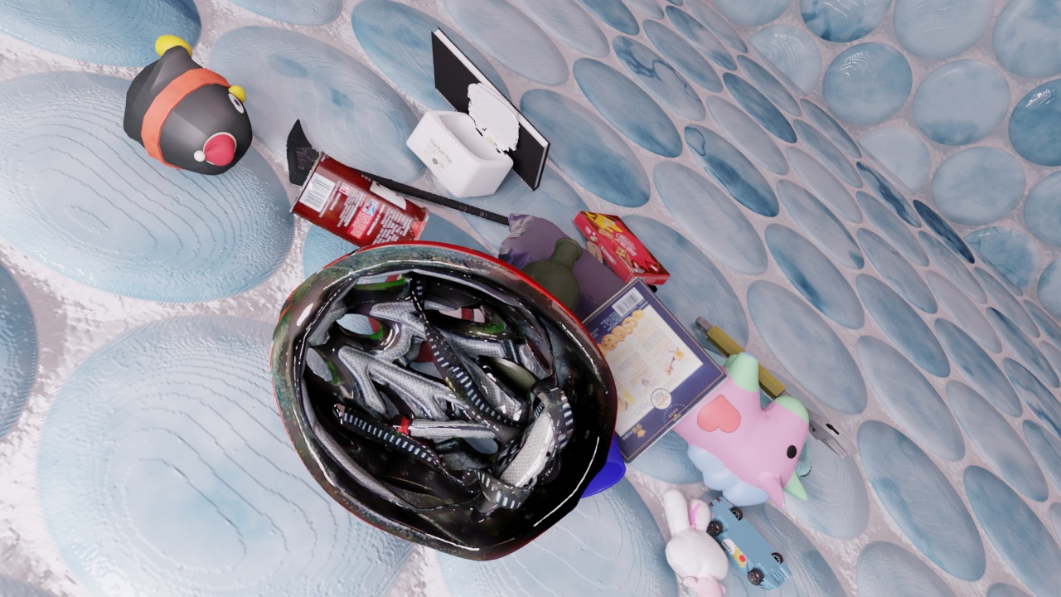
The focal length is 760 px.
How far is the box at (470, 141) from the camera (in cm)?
93.6
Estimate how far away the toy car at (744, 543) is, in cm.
81.9
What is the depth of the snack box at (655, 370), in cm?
81.4
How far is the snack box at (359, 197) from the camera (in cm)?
76.4
